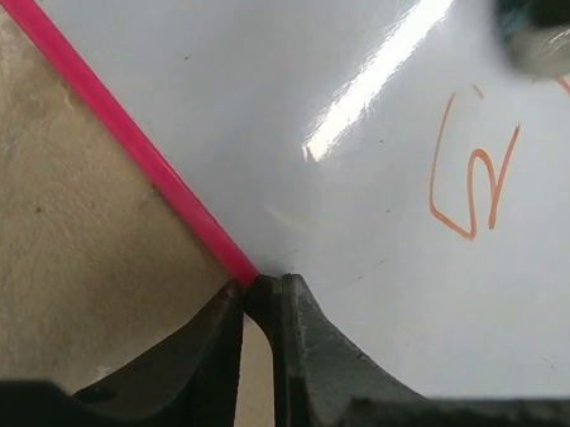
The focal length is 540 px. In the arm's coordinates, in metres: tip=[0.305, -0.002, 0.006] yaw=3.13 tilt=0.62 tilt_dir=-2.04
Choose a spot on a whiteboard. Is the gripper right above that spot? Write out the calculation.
Whiteboard: at (542, 233)
Where the gripper would land: (263, 285)
Error right in the image ≈ 0.096 m
Error up in the image ≈ 0.004 m
Image right, in the arm's axes = (cos(yaw), sin(yaw)) = (cos(3.13), sin(3.13)) = (-1.000, 0.012)
Image up, in the arm's axes = (-sin(yaw), cos(yaw)) = (-0.012, -1.000)
Move = error right × image right + error up × image up = 0.096 × (-1.000, 0.012) + 0.004 × (-0.012, -1.000) = (-0.096, -0.003) m
Target = tip + move = (0.305, -0.002) + (-0.096, -0.003) = (0.209, -0.005) m
Distance to move = √((-0.096)² + (-0.003)²) = 0.096 m
Lined up (within 0.02 m)? 0.096 ≥ 0.02, so no
